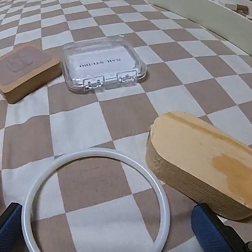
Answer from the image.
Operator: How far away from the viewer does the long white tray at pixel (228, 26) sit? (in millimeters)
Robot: 232 millimeters
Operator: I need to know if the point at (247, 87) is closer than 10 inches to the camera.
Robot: Yes
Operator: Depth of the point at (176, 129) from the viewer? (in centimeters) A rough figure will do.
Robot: 11 centimeters
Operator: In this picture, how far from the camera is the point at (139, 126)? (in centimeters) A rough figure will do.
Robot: 14 centimeters
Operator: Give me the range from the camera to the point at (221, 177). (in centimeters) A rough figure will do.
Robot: 9 centimeters
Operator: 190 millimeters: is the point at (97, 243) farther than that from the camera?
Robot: No
